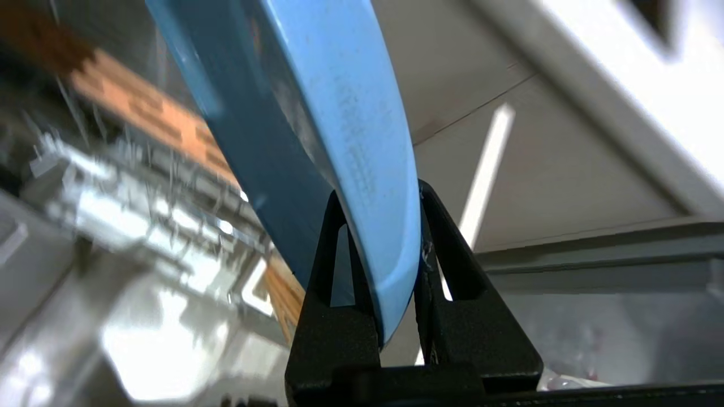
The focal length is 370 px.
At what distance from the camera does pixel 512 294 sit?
0.807m

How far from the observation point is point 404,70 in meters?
0.477
